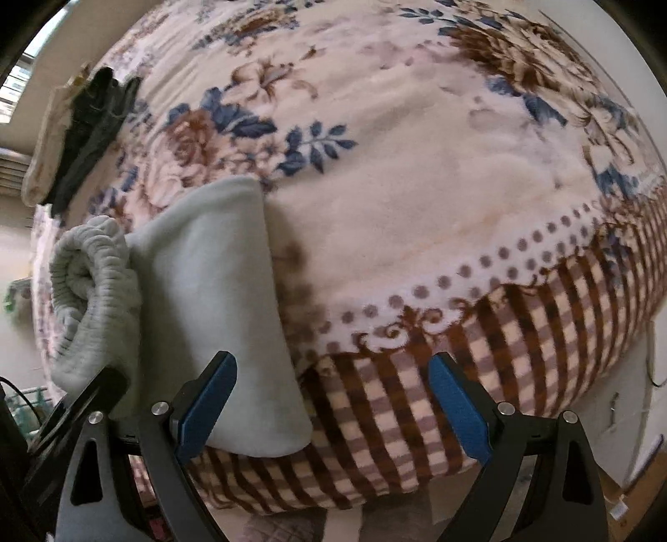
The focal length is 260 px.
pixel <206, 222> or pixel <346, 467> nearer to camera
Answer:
pixel <206, 222>
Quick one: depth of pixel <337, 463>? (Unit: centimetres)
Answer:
19.7 cm
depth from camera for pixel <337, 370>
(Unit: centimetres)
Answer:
20.8 cm
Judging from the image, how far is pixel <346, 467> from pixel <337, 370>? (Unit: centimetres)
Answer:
10.4 cm
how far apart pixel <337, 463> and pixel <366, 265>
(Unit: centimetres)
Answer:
18.8 cm
